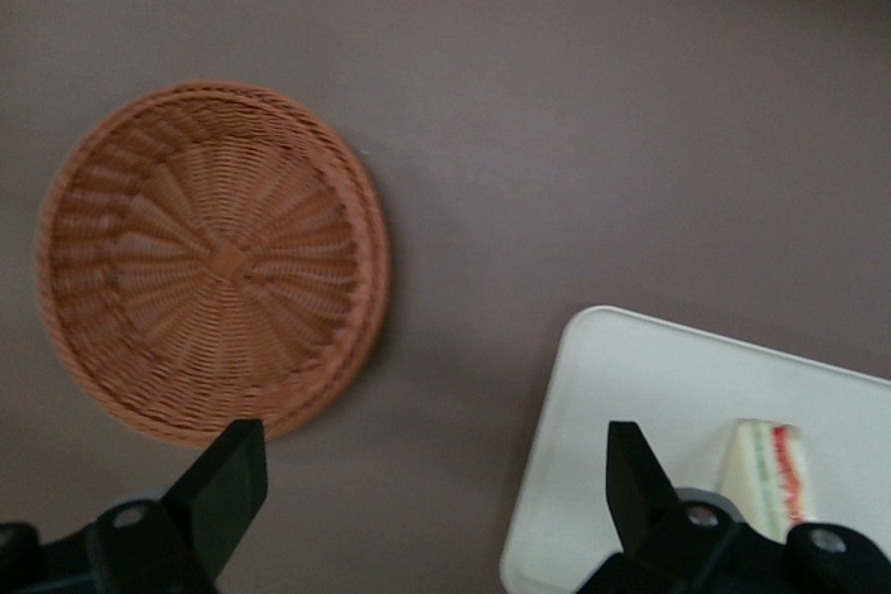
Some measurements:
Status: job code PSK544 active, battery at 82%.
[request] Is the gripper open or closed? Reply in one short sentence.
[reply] The gripper is open.
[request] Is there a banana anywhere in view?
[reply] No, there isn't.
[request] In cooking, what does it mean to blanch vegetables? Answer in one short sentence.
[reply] It means boiling them briefly and then cooling them quickly in cold water.
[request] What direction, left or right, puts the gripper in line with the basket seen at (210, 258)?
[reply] Left
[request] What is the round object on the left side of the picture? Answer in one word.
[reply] Basket
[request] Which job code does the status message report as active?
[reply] Job code PSK544
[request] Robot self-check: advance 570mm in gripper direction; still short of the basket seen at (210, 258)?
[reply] Nope
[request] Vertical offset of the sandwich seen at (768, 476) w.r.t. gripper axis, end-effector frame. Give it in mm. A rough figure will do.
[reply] 182mm down
